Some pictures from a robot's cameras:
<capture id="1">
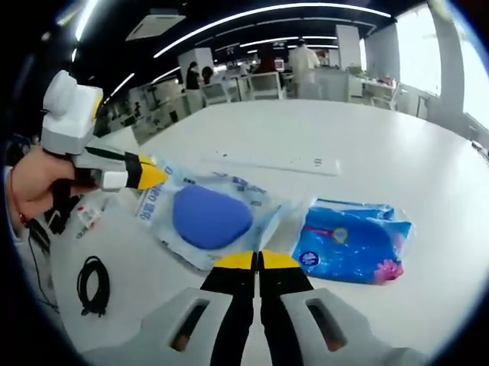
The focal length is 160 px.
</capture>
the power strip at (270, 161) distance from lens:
30.9cm
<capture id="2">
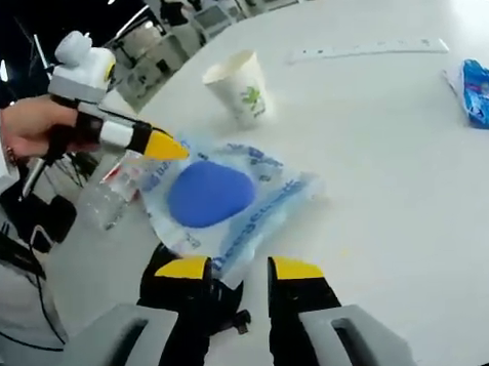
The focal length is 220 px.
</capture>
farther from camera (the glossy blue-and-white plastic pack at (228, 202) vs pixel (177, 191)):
Pixel (177, 191)
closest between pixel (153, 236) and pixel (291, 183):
Pixel (291, 183)
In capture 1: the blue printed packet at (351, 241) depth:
14.0cm
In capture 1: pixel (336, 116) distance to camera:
47.9cm
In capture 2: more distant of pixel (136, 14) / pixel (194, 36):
Pixel (136, 14)
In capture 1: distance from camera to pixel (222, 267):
8.2cm
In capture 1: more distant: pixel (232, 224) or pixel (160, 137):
Pixel (160, 137)
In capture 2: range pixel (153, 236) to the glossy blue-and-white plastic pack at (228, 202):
11.3cm
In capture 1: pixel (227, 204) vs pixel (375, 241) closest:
Pixel (375, 241)
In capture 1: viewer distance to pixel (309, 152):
31.6cm
